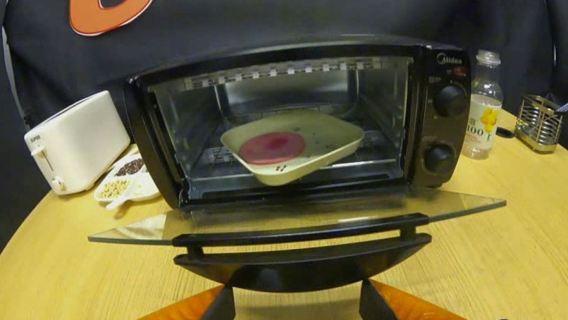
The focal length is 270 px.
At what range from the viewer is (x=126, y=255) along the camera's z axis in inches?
9.85

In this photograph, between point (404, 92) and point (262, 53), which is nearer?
point (262, 53)

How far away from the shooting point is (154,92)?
0.224 meters

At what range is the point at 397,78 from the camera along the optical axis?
23.5 centimetres

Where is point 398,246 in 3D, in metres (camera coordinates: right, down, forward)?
(0.051, 0.043, 0.104)

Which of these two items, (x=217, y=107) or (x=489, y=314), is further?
(x=217, y=107)

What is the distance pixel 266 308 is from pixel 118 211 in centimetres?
28.1

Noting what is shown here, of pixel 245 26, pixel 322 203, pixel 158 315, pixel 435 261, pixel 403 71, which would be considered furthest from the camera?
pixel 245 26

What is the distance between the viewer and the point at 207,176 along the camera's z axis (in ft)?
0.985

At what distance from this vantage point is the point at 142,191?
34.8 cm

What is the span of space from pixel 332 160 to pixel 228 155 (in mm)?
135

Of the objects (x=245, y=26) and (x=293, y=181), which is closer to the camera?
(x=293, y=181)

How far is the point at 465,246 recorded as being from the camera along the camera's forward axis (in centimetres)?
19.8

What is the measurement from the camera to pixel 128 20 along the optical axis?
1.557ft

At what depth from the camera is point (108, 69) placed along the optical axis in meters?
0.518

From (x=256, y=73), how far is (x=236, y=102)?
0.241 meters

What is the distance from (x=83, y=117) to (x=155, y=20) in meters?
0.308

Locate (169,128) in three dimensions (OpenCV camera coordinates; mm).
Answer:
(-122, -39, 262)

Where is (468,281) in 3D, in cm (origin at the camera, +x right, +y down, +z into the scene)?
(15.9, 11.7, 16.4)

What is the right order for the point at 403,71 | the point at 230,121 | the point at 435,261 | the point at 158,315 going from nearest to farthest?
the point at 158,315 → the point at 435,261 → the point at 403,71 → the point at 230,121

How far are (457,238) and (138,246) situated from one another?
35.1 centimetres

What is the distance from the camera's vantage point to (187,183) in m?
0.291

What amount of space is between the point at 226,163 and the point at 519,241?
1.169 ft
